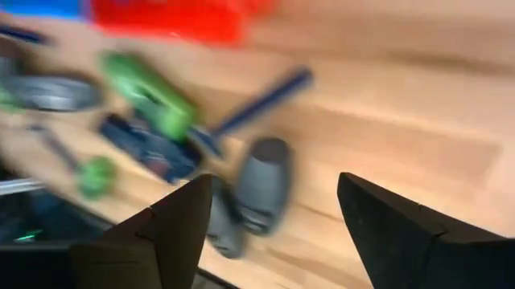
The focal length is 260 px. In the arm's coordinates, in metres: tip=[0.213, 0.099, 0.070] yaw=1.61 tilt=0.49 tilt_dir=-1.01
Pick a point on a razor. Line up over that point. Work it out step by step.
Razor: pixel (257, 101)
Where the gripper would land: (325, 109)
Error right in the image ~ -0.047 m
Error up in the image ~ -0.003 m
Image right, in the arm's axes = (cos(yaw), sin(yaw)) = (cos(1.61), sin(1.61)) = (-0.039, 0.999)
Image up, in the arm's axes = (-sin(yaw), cos(yaw)) = (-0.999, -0.039)
Move = error right * image right + error up * image up = -0.047 * (-0.039, 0.999) + (-0.003) * (-0.999, -0.039) = (0.005, -0.047) m
New position = tip + move = (0.213, 0.099) + (0.005, -0.047) = (0.218, 0.052) m
Distance to move = sqrt(0.005**2 + (-0.047)**2) = 0.047 m
Already lined up (within 0.02 m)? 0.047 >= 0.02, so no
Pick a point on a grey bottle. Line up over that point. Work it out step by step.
Grey bottle: pixel (261, 189)
Where the gripper would land: (325, 109)
Error right in the image ~ -0.032 m
Error up in the image ~ -0.061 m
Image right, in the arm's axes = (cos(yaw), sin(yaw)) = (cos(1.61), sin(1.61)) = (-0.039, 0.999)
Image up, in the arm's axes = (-sin(yaw), cos(yaw)) = (-0.999, -0.039)
Move = error right * image right + error up * image up = -0.032 * (-0.039, 0.999) + (-0.061) * (-0.999, -0.039) = (0.062, -0.030) m
New position = tip + move = (0.213, 0.099) + (0.062, -0.030) = (0.275, 0.069) m
Distance to move = sqrt(0.062**2 + (-0.030)**2) = 0.069 m
Already lined up (within 0.02 m)? 0.069 >= 0.02, so no
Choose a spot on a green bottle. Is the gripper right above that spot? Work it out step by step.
Green bottle: pixel (153, 101)
Where the gripper would land: (325, 109)
Error right in the image ~ -0.135 m
Error up in the image ~ -0.015 m (measured parallel to the ground, though from here the point appears above the landing spot)
Image right, in the arm's axes = (cos(yaw), sin(yaw)) = (cos(1.61), sin(1.61)) = (-0.039, 0.999)
Image up, in the arm's axes = (-sin(yaw), cos(yaw)) = (-0.999, -0.039)
Move = error right * image right + error up * image up = -0.135 * (-0.039, 0.999) + (-0.015) * (-0.999, -0.039) = (0.020, -0.134) m
New position = tip + move = (0.213, 0.099) + (0.020, -0.134) = (0.233, -0.035) m
Distance to move = sqrt(0.020**2 + (-0.134)**2) = 0.135 m
Lined up (within 0.02 m)? 0.135 >= 0.02, so no
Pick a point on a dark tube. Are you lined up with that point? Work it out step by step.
Dark tube: pixel (149, 148)
Where the gripper would land: (325, 109)
Error right in the image ~ -0.161 m
Error up in the image ~ -0.074 m
Image right, in the arm's axes = (cos(yaw), sin(yaw)) = (cos(1.61), sin(1.61)) = (-0.039, 0.999)
Image up, in the arm's axes = (-sin(yaw), cos(yaw)) = (-0.999, -0.039)
Move = error right * image right + error up * image up = -0.161 * (-0.039, 0.999) + (-0.074) * (-0.999, -0.039) = (0.080, -0.158) m
New position = tip + move = (0.213, 0.099) + (0.080, -0.158) = (0.293, -0.059) m
Distance to move = sqrt(0.080**2 + (-0.158)**2) = 0.177 m
Lined up (within 0.02 m)? 0.177 >= 0.02, so no
